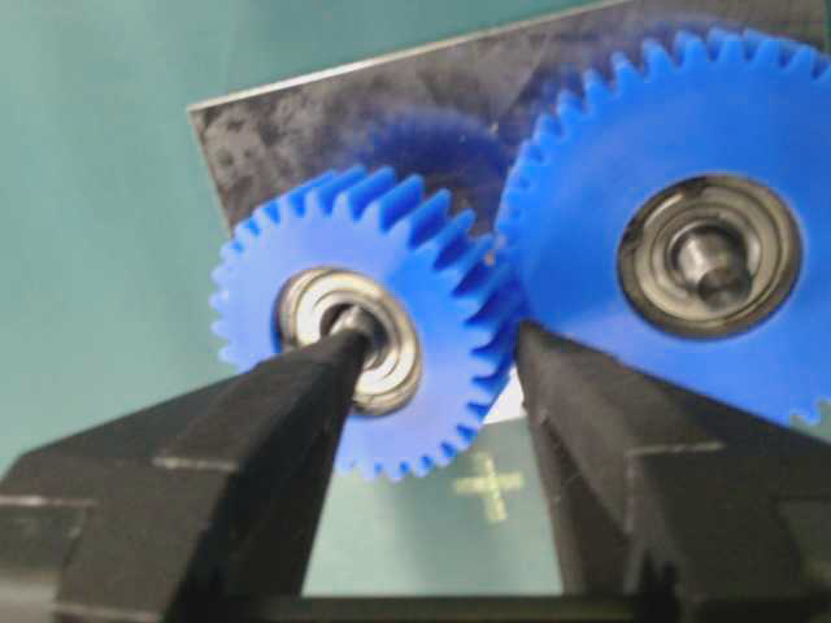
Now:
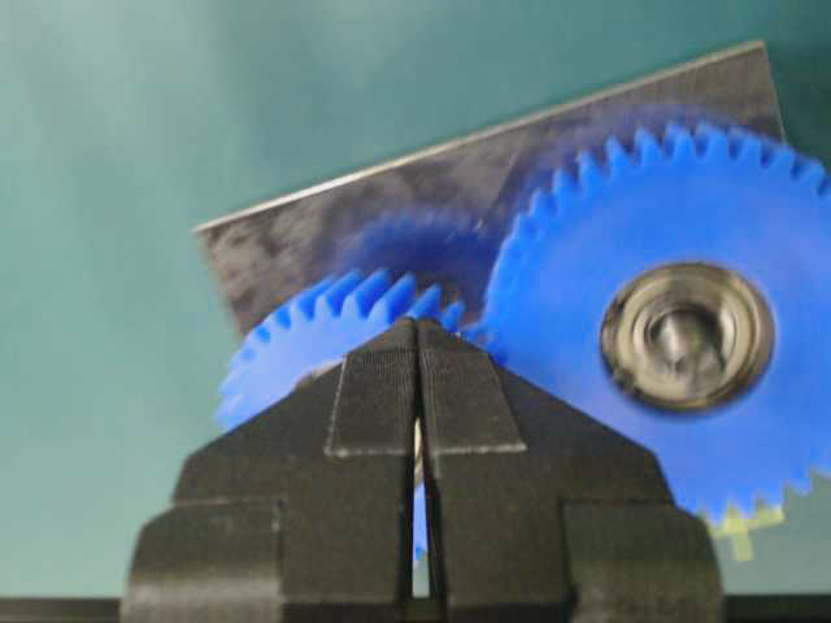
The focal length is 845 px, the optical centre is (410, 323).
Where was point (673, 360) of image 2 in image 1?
[694, 279]
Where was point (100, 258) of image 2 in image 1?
[84, 136]
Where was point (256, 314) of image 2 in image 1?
[248, 205]
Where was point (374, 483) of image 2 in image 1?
on the gripper
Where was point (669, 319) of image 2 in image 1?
[691, 237]
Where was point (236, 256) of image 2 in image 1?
[231, 142]
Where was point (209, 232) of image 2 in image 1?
[203, 114]
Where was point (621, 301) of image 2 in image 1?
[641, 218]
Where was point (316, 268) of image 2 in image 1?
[316, 160]
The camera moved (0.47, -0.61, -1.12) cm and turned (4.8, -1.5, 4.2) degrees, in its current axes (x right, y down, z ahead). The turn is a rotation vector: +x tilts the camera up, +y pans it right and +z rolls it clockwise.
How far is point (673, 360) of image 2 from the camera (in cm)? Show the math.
Same point in image 1: (694, 279)
Lens distortion: small
With the camera's turn undone = (694, 279) rotated by (-4.8, 1.5, -4.2) degrees = (717, 328)
Disparity in x = 717 − 673 = 44 px
Pixels from centre = 717 − 410 = 307 px
Depth = (focal length × move right − pixels from centre × move ahead) ÷ disparity = (845 × 0.47 − 307 × (-1.12)) ÷ 44 = (397.15 − (-343.84)) ÷ 44 = 740.99 ÷ 44 = 16.8 cm
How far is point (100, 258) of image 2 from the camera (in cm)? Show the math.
Same point in image 1: (84, 136)
Lens distortion: small
With the camera's turn undone = (84, 136) rotated by (-4.8, 1.5, -4.2) degrees = (103, 233)
Disparity in y = 233 − 258 = -25 px
Pixels from centre = 233 − 323 = -90 px
Depth = (focal length × move down − pixels from centre × move ahead) ÷ disparity = (845 × (-0.61) − (-90) × (-1.12)) ÷ (-25) = (-515.45 − 100.8) ÷ (-25) = -616.25 ÷ (-25) = 24.6 cm
